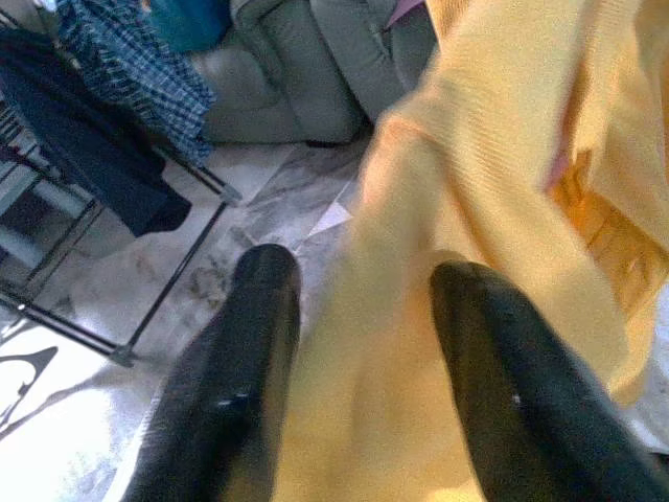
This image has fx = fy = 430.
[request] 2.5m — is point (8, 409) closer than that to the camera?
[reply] yes
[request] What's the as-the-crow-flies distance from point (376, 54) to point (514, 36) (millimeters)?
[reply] Estimated: 930mm.
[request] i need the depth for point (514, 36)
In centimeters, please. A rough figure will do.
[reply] 11cm.
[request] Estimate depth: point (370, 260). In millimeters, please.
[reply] 90mm, roughly.
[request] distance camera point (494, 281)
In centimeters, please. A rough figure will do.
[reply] Point (494, 281) sits about 8cm away.
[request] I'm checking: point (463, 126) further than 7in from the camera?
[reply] no
